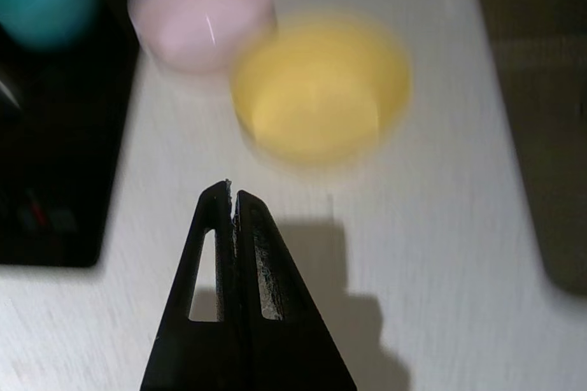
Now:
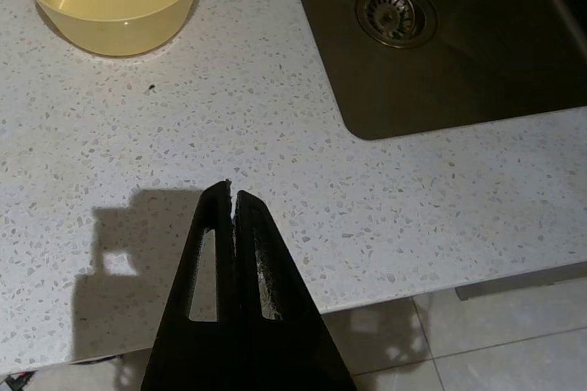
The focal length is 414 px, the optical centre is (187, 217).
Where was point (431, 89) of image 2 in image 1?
out of view
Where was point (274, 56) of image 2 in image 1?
[466, 181]
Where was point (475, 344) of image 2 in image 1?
out of view
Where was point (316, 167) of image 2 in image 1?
[500, 315]
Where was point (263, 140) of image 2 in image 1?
[440, 272]
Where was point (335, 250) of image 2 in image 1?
out of view
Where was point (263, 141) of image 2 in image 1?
[440, 274]
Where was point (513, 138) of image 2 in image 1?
out of view
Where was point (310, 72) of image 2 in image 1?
[508, 205]
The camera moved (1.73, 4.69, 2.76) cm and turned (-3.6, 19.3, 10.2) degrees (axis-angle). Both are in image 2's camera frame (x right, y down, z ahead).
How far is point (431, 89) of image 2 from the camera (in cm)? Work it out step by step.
Same point in image 1: out of view, so can't triangulate
Estimated depth: about 28.2 cm
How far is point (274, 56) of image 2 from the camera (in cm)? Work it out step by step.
Same point in image 1: (466, 181)
Lens distortion: small
With the camera's turn undone = (466, 181) rotated by (3.6, -19.3, -10.2) degrees = (287, 130)
Disparity in y = 130 - 56 = 74 px
Pixels from centre = 130 - 217 = -87 px
Depth = (focal length * move down - pixels from centre * move ahead) / disparity = (414 * 4.69 - (-87) * 2.76) / 74 = (1941.66 - (-240.12)) / 74 = 2181.78 / 74 = 29.5 cm
